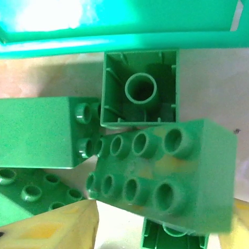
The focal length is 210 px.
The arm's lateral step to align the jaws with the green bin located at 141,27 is 6 mm left.
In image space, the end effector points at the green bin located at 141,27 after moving up.
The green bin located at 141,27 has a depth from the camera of 79 mm.
